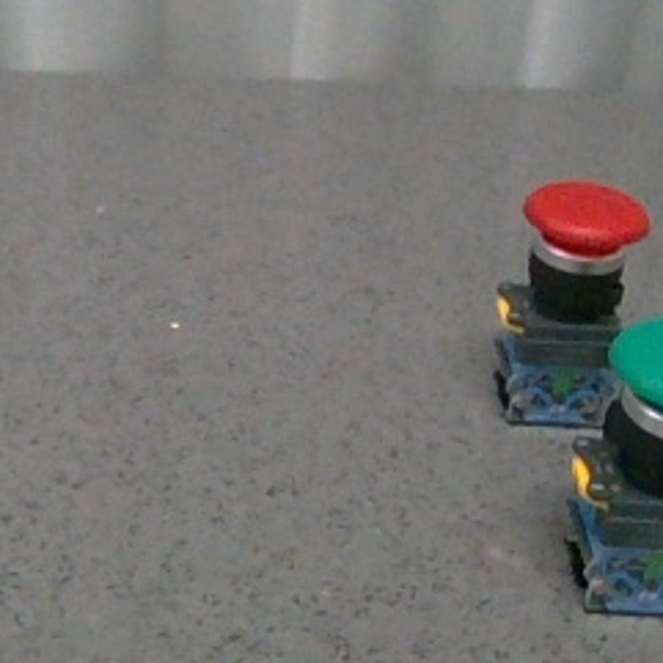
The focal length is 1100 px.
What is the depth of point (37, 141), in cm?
58.5
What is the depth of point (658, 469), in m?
0.269
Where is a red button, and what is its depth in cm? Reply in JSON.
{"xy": [592, 221], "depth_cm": 33.7}
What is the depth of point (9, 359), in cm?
40.0
